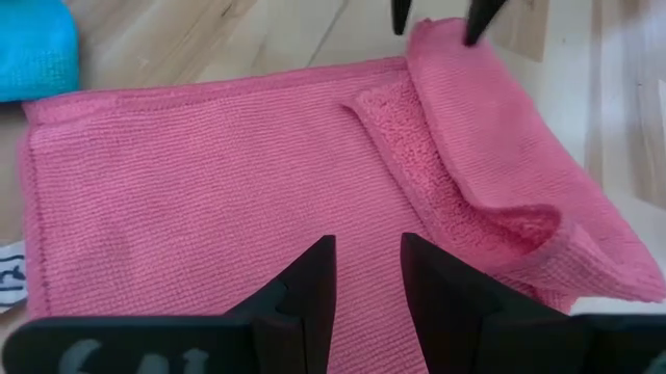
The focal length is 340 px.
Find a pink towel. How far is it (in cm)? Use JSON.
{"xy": [185, 178], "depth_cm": 14.1}
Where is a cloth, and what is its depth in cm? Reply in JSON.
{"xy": [37, 27], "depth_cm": 14.8}
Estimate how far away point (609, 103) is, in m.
0.218
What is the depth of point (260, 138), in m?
0.156
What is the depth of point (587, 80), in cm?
22.3
